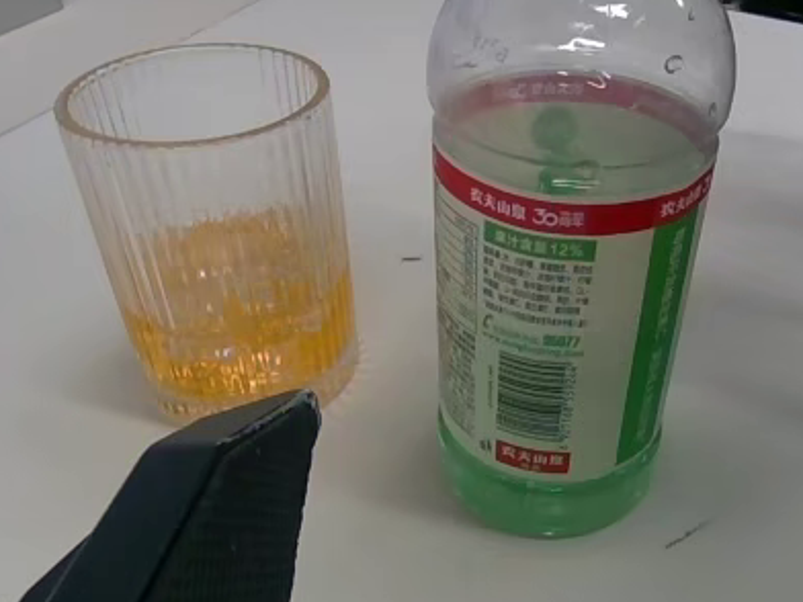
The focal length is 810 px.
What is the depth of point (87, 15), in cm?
51.9
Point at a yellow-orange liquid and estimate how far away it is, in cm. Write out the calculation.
Position in the image: (242, 320)
Endpoints: (128, 328), (351, 298)
Span in the image = sqrt((351 - 128)**2 + (328 - 298)**2) = 225 px
Real span ~ 6.4 cm
Depth = focal length * real span / span in the image = 810 * 6.4 / 225 = 23.0 cm
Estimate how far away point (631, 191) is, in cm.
15.9
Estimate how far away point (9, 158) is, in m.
0.377
